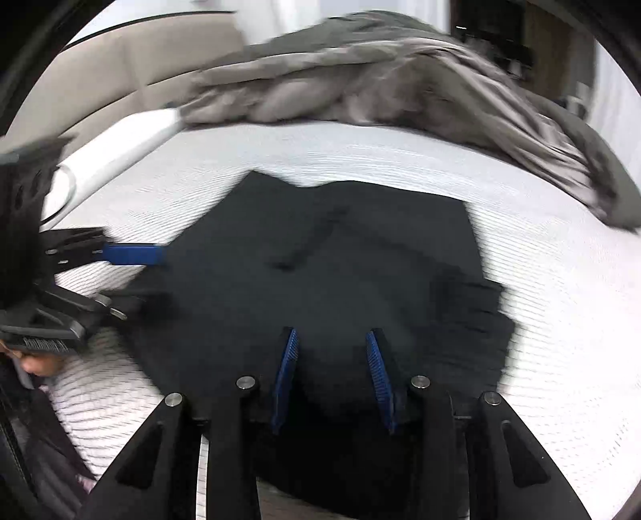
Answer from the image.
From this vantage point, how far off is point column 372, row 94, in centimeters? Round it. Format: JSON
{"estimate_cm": 48}
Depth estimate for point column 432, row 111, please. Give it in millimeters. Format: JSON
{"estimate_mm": 480}
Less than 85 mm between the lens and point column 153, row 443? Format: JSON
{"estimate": true}
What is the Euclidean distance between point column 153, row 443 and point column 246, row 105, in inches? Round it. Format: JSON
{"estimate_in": 30}
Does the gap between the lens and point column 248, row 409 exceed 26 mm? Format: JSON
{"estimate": true}
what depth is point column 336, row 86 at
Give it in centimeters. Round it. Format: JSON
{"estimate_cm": 48}
